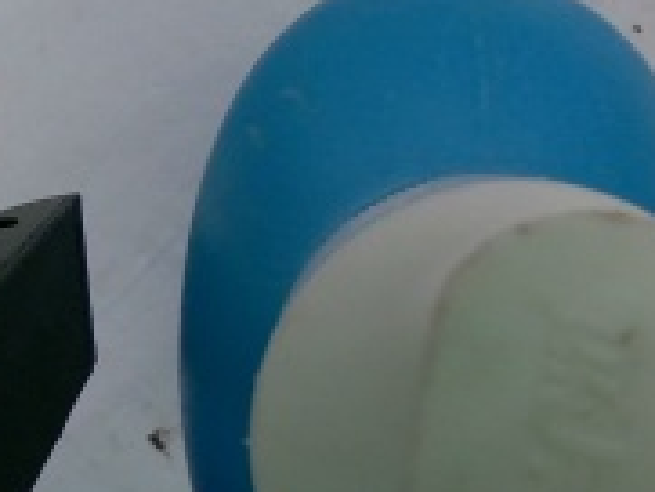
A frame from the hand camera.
Of the spot at (110, 417) and the spot at (66, 222), which lies nearer to the camera? Reply in plain English. Answer: Closer: the spot at (66, 222)
Of the spot at (59, 294) and the spot at (124, 280), which lies nearer to the camera? Reply in plain English. Answer: Closer: the spot at (59, 294)
Guess how far the spot at (193, 95) is from the lens. Use cm. Reply in plain English. Answer: The camera is 23 cm from the spot at (193, 95).
